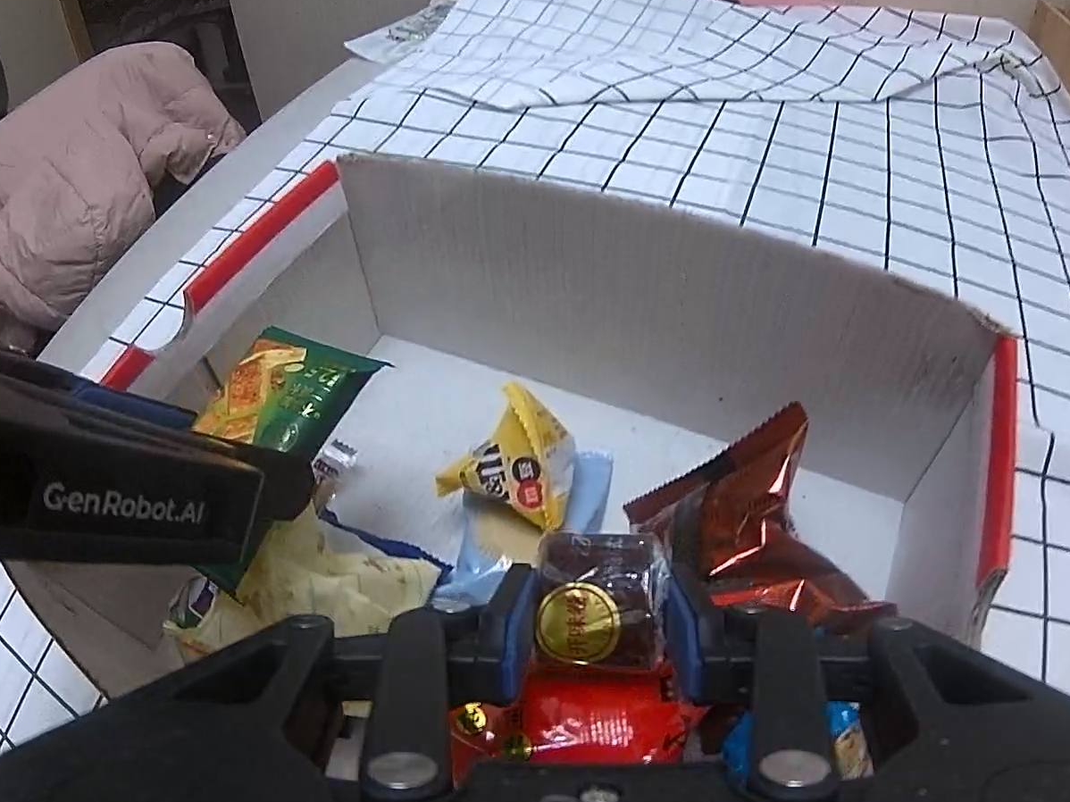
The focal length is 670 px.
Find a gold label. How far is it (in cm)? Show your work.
Position in the image: (578, 619)
Edge pixels: (578, 581), (578, 664)
Size in pixels = 664 - 581 = 83 px
Real size ≈ 1.8 cm
Depth = focal length * real size / size in pixels = 670 * 1.8 / 83 = 14.5 cm
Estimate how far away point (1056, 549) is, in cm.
25.5
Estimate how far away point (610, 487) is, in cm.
28.0
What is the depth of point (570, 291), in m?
0.264
